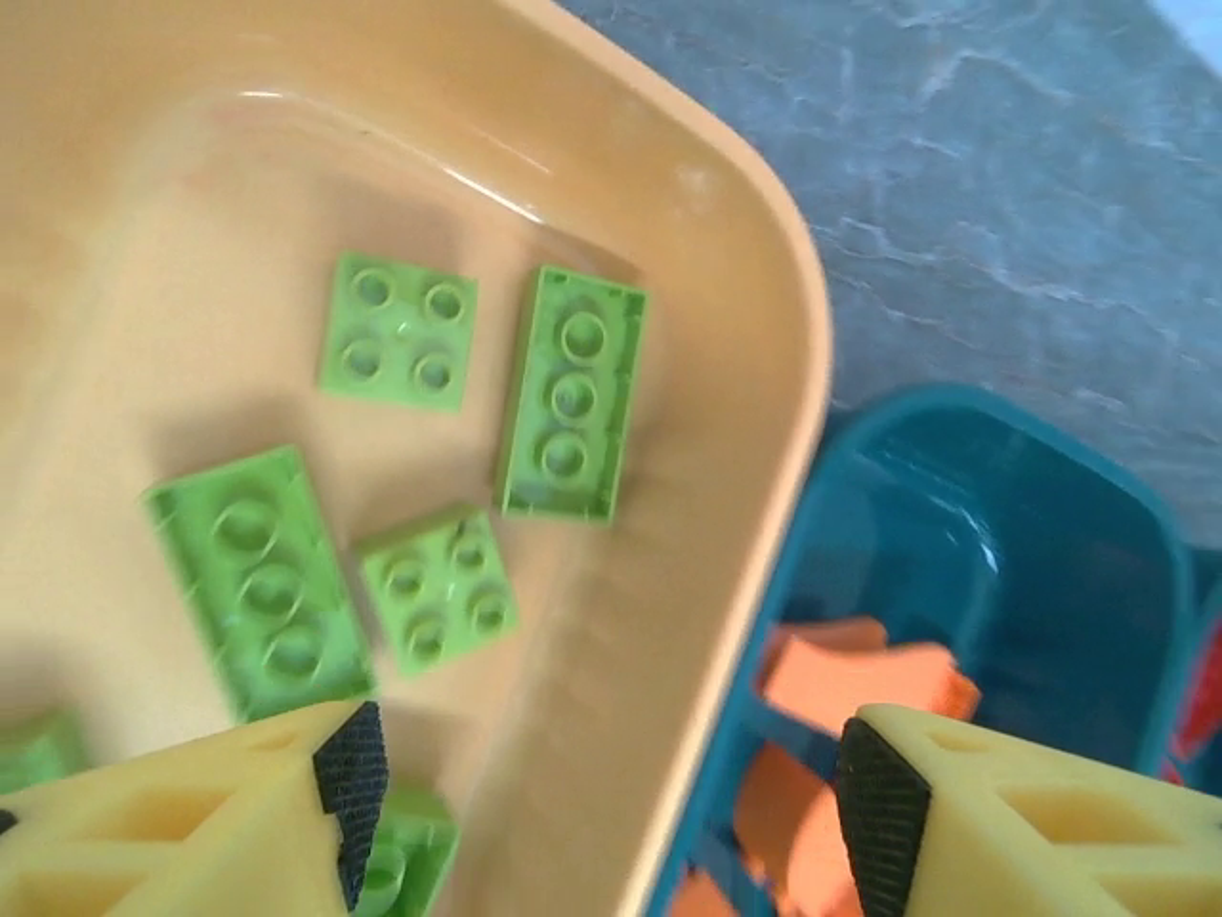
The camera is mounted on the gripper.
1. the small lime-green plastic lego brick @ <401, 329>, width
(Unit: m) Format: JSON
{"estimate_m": 0.032}
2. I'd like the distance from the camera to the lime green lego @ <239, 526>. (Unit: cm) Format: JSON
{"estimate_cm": 16.7}
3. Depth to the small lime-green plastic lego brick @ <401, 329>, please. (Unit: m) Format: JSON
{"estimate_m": 0.170}
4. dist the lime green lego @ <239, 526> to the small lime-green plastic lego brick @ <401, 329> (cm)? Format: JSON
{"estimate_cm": 5.7}
